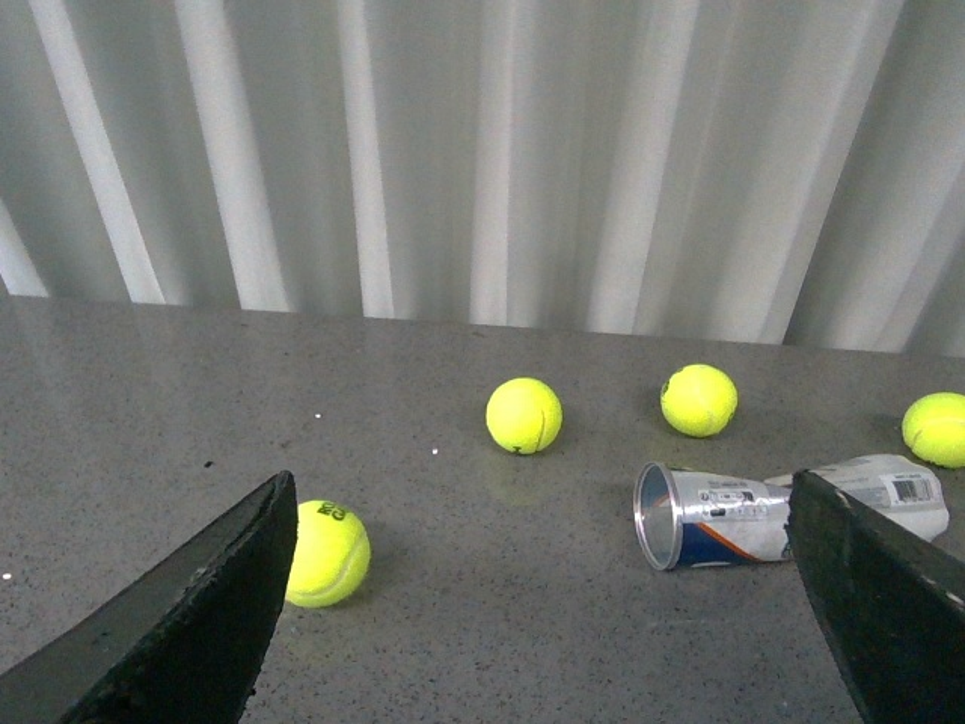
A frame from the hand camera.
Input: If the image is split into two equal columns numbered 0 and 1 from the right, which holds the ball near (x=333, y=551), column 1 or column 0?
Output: Column 1.
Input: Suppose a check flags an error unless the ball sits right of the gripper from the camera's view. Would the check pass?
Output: No.
